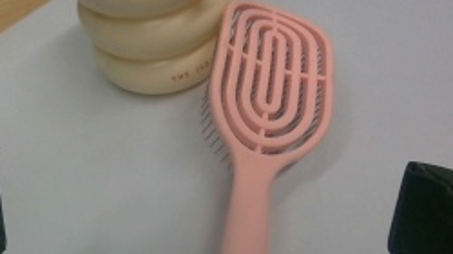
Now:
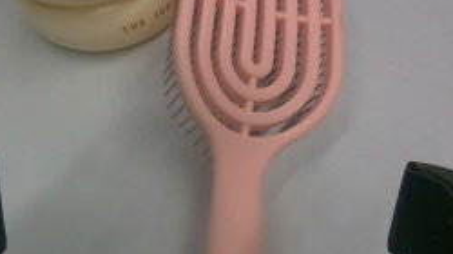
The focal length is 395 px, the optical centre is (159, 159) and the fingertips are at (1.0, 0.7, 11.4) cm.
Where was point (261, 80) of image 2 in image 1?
[272, 115]
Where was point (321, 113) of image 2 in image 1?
[316, 141]
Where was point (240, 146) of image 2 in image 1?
[254, 160]
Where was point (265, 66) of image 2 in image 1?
[275, 105]
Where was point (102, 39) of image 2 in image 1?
[156, 84]
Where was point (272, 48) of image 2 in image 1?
[281, 93]
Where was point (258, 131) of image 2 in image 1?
[268, 151]
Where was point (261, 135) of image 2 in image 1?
[271, 153]
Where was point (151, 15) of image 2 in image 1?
[193, 69]
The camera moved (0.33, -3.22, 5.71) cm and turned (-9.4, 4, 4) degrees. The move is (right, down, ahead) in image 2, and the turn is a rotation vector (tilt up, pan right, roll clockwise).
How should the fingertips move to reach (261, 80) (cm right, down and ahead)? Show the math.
Same point in image 1: (272, 115)
Lens distortion: small
With the camera's turn undone = (272, 115) rotated by (9.4, -4, -4) degrees = (240, 42)
Disparity in y = 42 - 80 = -38 px
Pixels from centre = 42 - 159 = -117 px
Depth = (focal length * move down - pixels from centre * move ahead) / disparity = (395 * (-3.22) - (-117) * 5.71) / (-38) = (-1271.9 - (-668.07)) / (-38) = -603.83 / (-38) = 15.9 cm
Right of the camera = (x - centre x) * depth / focal length = (261 - 159) * 15.9 / 395 = 4.1 cm
Down from the camera = (y - centre y) * depth / focal length = (80 - 159) * 15.9 / 395 = -3.2 cm
From the fingertips = (right, down, depth) - fingertips = (4.1, -3.2, 15.9) - (1.0, 0.7, 11.4) = (3.1, -3.9, 4.5) cm
Between the fingers? no
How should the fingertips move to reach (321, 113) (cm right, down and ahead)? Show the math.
Same point in image 1: (316, 141)
Lens distortion: small
With the camera's turn undone = (316, 141) rotated by (9.4, -4, -4) degrees = (284, 66)
Disparity in y = 66 - 113 = -47 px
Pixels from centre = 66 - 159 = -93 px
Depth = (focal length * move down - pixels from centre * move ahead) / disparity = (395 * (-3.22) - (-93) * 5.71) / (-47) = (-1271.9 - (-531.03)) / (-47) = -740.87 / (-47) = 15.8 cm
Right of the camera = (x - centre x) * depth / focal length = (321 - 159) * 15.8 / 395 = 6.5 cm
Down from the camera = (y - centre y) * depth / focal length = (113 - 159) * 15.8 / 395 = -1.8 cm
From the fingertips = (right, down, depth) - fingertips = (6.5, -1.8, 15.8) - (1.0, 0.7, 11.4) = (5.5, -2.5, 4.4) cm
Between the fingers? no
